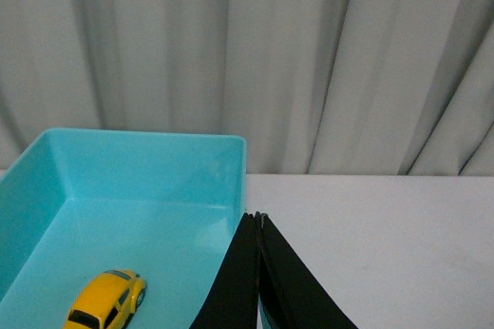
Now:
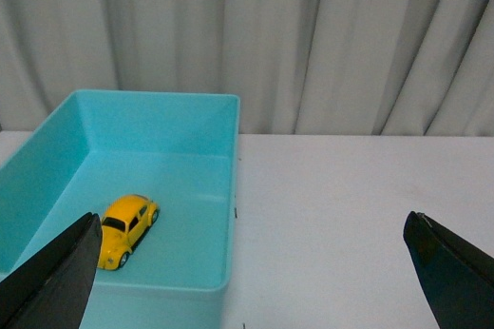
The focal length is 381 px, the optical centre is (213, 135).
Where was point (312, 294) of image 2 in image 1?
hidden
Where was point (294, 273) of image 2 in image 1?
hidden
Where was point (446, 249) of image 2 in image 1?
on the gripper
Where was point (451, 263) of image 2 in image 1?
on the gripper
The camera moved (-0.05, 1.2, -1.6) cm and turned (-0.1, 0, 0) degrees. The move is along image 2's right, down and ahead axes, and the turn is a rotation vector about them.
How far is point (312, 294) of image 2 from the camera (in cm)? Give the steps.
In image 1: hidden, so can't triangulate
Depth ~ 37.9 cm
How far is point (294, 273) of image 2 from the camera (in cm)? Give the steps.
In image 1: hidden, so can't triangulate
Depth ~ 40.1 cm
